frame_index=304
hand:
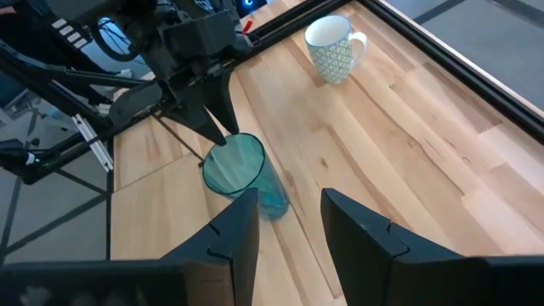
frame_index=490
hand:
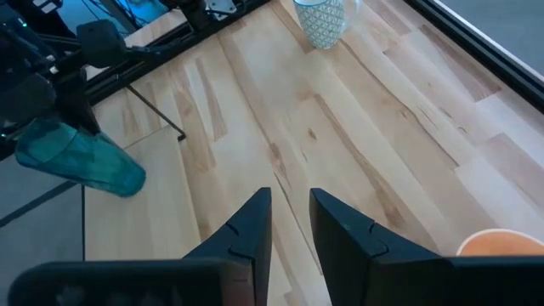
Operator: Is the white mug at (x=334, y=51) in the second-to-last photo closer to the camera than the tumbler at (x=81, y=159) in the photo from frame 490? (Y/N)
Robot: N
